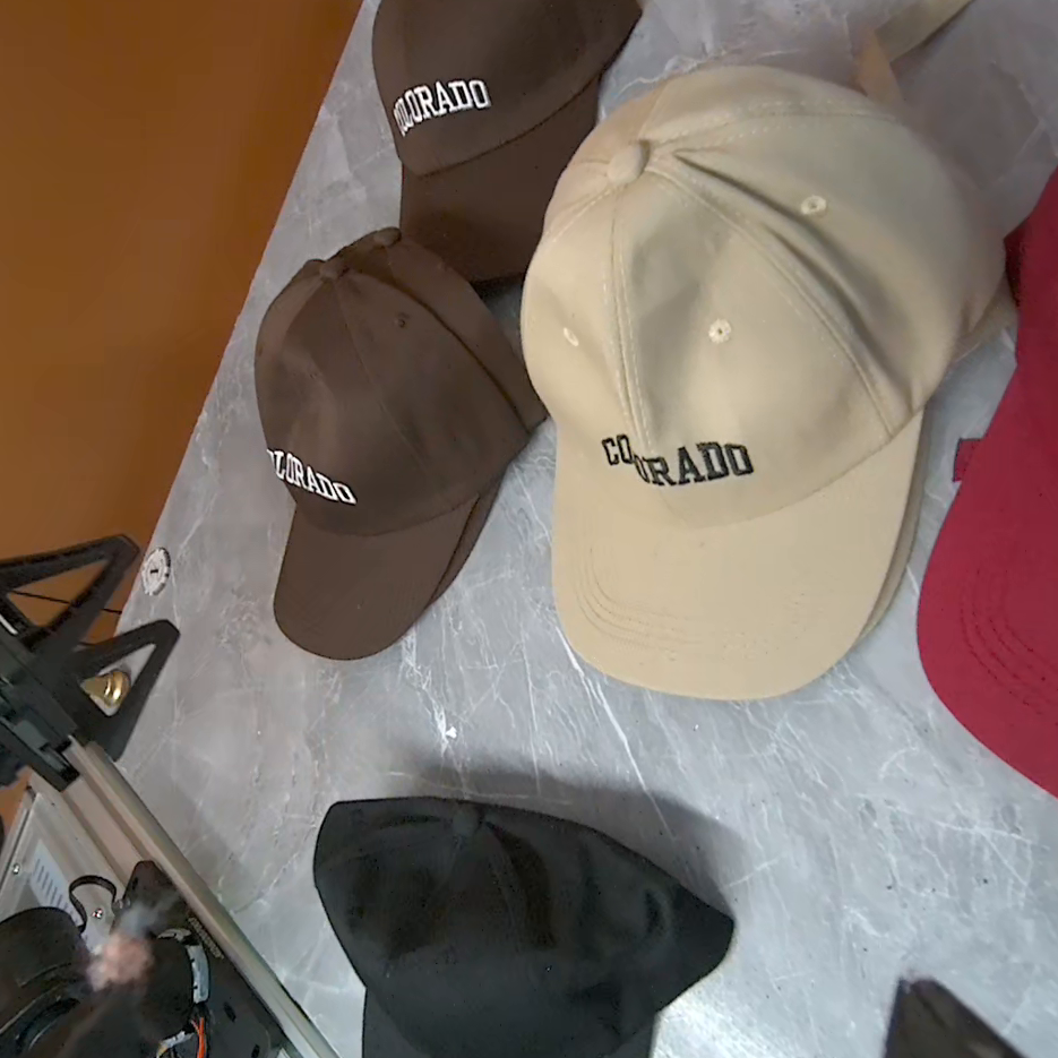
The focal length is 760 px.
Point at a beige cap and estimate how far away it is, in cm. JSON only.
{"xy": [760, 285], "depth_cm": 28.9}
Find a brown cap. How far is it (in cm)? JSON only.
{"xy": [398, 403], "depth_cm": 41.3}
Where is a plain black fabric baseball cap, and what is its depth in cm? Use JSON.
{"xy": [519, 936], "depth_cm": 33.0}
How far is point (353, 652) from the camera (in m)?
0.497
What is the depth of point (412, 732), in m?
0.481
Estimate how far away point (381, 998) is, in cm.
35.4
